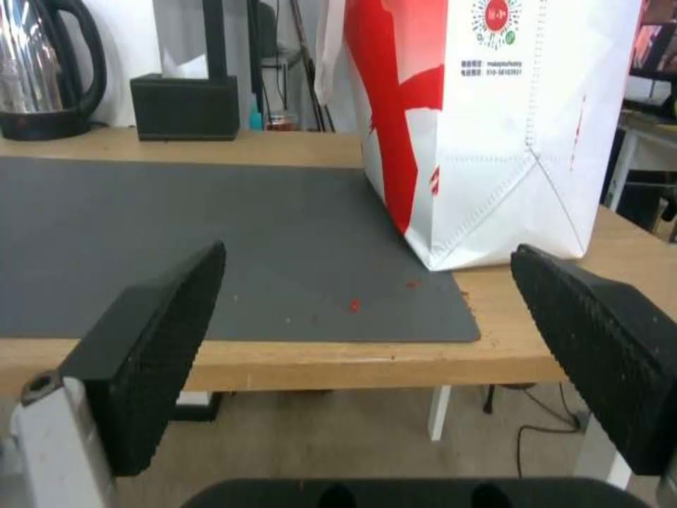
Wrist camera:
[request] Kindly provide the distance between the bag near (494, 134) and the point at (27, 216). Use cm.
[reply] 51.6
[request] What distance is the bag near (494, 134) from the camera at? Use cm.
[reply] 31.1
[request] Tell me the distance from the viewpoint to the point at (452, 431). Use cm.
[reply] 125.9
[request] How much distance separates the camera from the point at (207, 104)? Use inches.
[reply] 27.3
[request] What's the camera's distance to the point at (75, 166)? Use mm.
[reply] 548
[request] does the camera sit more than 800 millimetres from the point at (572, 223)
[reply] no
